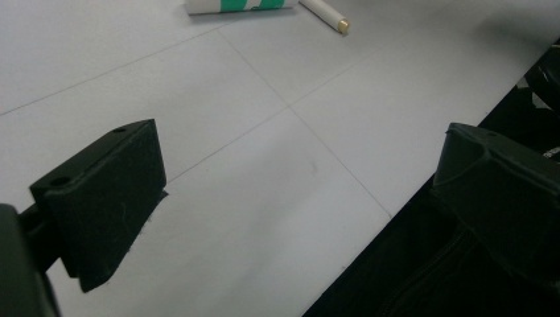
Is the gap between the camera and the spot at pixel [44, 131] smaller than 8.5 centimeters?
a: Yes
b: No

b

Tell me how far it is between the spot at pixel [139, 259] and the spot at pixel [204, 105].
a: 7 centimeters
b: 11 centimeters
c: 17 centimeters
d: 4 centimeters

b

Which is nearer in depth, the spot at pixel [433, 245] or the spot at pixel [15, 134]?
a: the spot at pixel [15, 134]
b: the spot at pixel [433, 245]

a

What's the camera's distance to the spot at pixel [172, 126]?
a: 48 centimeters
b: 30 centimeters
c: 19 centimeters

c

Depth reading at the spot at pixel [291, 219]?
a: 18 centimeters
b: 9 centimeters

a

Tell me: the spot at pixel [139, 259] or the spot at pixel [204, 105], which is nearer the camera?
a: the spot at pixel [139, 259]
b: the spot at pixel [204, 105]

a

